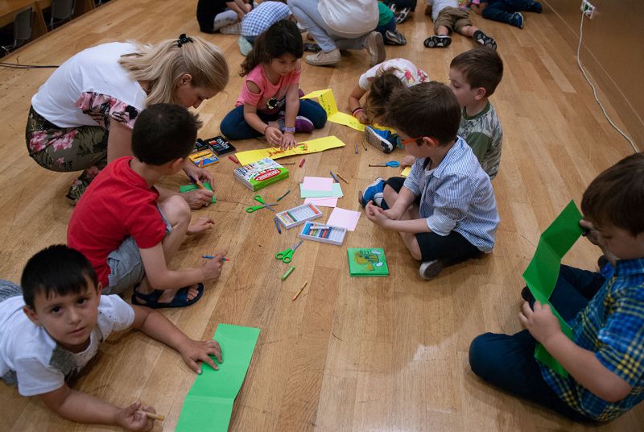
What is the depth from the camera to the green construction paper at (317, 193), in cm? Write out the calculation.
Opposite edges: (299, 191), (342, 190)
True span parallel to the image plane ≈ 18.7 cm
Span in the image = √((342 - 299)² + (191 - 190)²) = 43 px
Focal length ≈ 460 px
Depth = focal length × true span / span in the image = 460 × 18.7 / 43 = 200.0 cm
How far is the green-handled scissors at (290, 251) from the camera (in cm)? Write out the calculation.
Opposite edges: (274, 257), (302, 242)
True span parallel to the image plane ≈ 11.8 cm
Span in the image = √((302 - 274)² + (257 - 242)²) = 32 px
Depth = focal length × true span / span in the image = 460 × 11.8 / 32 = 169.6 cm
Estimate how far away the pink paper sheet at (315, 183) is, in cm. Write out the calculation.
Opposite edges: (302, 182), (332, 184)
True span parallel to the image plane ≈ 13.7 cm
Span in the image = √((332 - 302)² + (184 - 182)²) = 30 px
Depth = focal length × true span / span in the image = 460 × 13.7 / 30 = 210.1 cm
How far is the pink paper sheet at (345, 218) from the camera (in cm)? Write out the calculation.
Opposite edges: (330, 214), (357, 222)
True span parallel to the image plane ≈ 11.9 cm
Span in the image = √((357 - 330)² + (222 - 214)²) = 28 px
Depth = focal length × true span / span in the image = 460 × 11.9 / 28 = 195.5 cm
